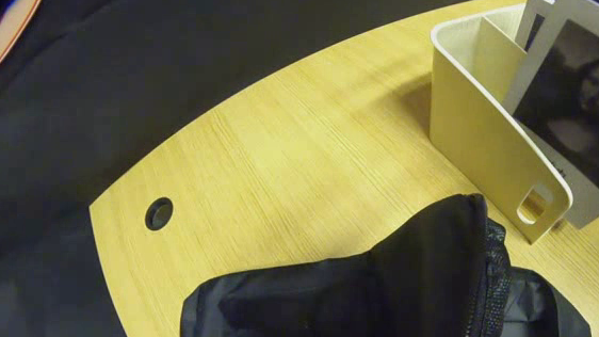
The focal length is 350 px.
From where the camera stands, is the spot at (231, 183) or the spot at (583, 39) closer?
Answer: It's the spot at (583, 39).
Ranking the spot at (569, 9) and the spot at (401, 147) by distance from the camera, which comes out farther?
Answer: Farther: the spot at (401, 147)
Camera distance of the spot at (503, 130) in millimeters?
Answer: That's 272 mm.
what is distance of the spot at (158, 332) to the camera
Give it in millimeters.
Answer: Close to 416 mm.
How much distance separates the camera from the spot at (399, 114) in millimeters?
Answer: About 488 mm from the camera.
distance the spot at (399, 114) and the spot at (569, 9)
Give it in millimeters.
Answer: Roughly 326 mm.
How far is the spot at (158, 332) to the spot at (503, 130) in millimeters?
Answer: roughly 518 mm
